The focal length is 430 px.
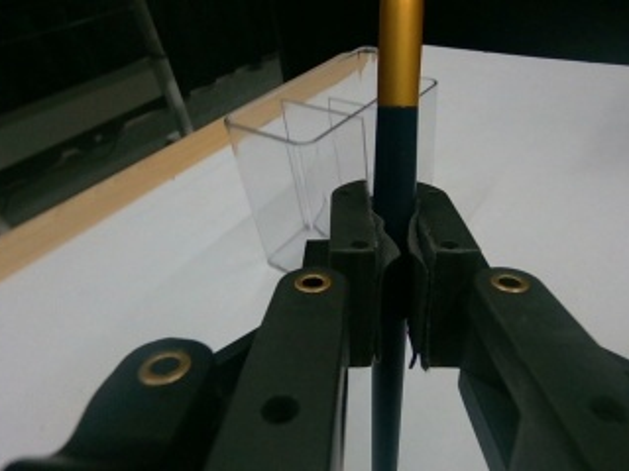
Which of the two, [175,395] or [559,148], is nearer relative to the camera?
[175,395]

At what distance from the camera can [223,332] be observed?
25.0 centimetres

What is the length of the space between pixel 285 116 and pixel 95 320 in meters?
0.170

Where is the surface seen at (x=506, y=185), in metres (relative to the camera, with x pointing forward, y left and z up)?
(0.317, -0.149, 0.039)

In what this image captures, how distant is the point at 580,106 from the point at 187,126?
169.5 cm

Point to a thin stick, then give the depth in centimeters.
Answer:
[398, 148], 9.0 centimeters

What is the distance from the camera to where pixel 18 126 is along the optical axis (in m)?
1.490

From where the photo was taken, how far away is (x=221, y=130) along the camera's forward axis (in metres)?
0.506

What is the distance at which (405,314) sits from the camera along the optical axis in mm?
91

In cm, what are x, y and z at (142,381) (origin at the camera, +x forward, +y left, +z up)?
(5.8, 2.2, -1.9)

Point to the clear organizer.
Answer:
(327, 163)

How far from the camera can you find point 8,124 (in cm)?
146.4

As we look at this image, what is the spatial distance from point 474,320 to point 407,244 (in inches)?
0.90

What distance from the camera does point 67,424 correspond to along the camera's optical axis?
0.221 metres

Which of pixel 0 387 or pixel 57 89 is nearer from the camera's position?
pixel 0 387

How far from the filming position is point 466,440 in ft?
0.591

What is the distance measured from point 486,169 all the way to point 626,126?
15.0cm

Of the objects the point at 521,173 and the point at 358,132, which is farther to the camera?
the point at 521,173

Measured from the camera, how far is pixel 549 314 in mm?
62
